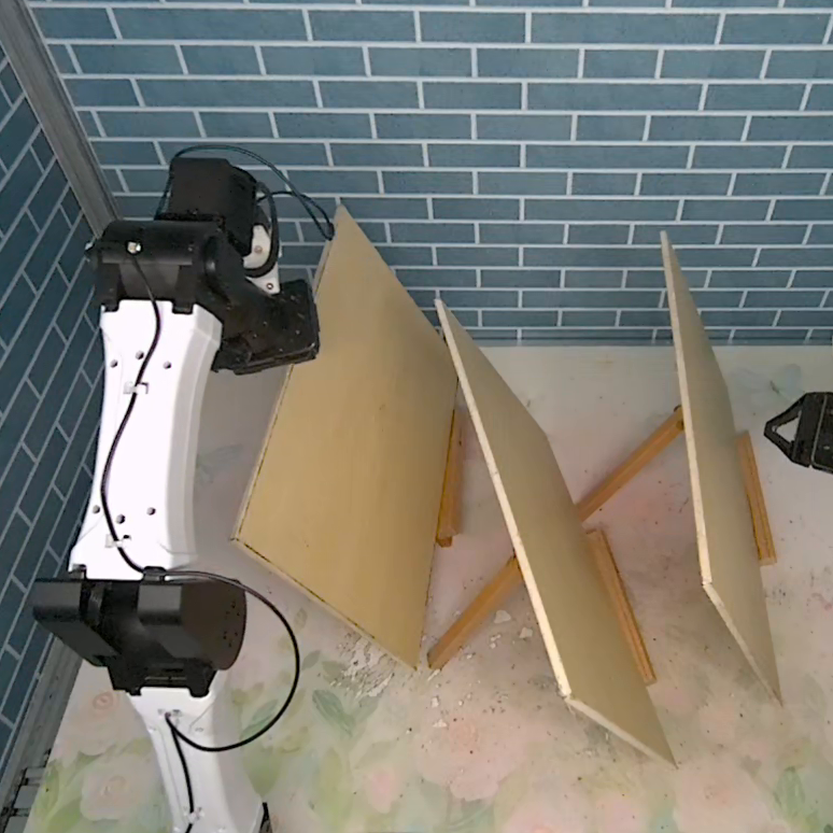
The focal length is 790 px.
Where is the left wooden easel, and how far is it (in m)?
(450, 513), 0.967 m
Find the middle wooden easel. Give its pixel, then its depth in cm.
(454, 518), 96.3 cm
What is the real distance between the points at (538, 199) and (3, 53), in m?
0.639
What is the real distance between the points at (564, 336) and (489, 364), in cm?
35.4
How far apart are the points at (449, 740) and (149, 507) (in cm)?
49.3
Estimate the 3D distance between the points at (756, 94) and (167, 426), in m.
0.788
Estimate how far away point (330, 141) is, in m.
1.002
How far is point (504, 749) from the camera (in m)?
0.853
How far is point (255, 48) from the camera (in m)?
0.917
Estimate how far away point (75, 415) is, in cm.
102.1
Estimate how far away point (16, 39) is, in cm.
87.7
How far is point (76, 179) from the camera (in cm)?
100.6
